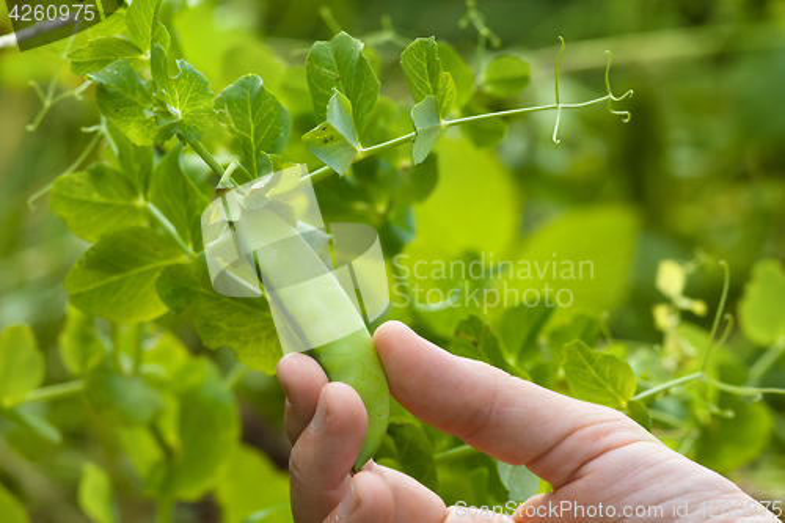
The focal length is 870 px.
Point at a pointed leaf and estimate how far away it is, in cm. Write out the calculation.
Pixel: (223, 316)
Edges: (164, 270), (278, 358)
Size in the image = √((278 − 164)² + (358 − 270)²) = 144 px
True size ≈ 4.2 cm
Depth = focal length × true size ÷ size in the image = 870 × 4.2 ÷ 144 = 25.4 cm
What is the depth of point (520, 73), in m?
0.297
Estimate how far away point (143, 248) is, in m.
0.272
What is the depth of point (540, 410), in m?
0.254
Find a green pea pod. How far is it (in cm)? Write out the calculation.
Pixel: (319, 316)
Edges: (256, 209), (385, 432)
Size in the image = √((385 − 256)² + (432 − 209)²) = 258 px
True size ≈ 6.8 cm
Depth = focal length × true size ÷ size in the image = 870 × 6.8 ÷ 258 = 22.9 cm
